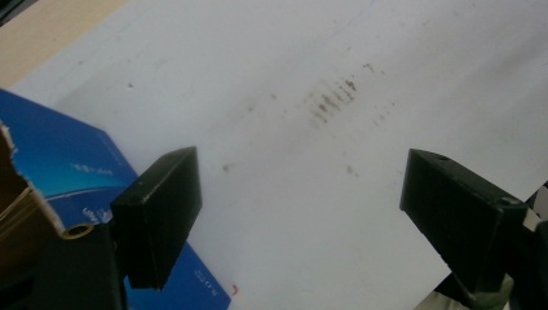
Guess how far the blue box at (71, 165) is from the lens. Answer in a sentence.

The range from the camera to the blue box at (71, 165) is 21.1 centimetres.

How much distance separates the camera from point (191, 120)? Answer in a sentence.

Along the camera's viewing axis, point (191, 120) is 33.3 centimetres out.

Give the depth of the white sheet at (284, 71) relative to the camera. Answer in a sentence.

The white sheet at (284, 71) appears at a camera distance of 34.3 centimetres.

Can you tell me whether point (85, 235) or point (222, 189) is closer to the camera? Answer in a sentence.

Measured from the camera, the closer of point (85, 235) and point (222, 189) is point (85, 235).

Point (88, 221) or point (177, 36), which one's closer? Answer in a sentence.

In this photo, of point (177, 36) and point (88, 221), the one closer to the camera is point (88, 221).

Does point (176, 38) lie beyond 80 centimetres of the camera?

no

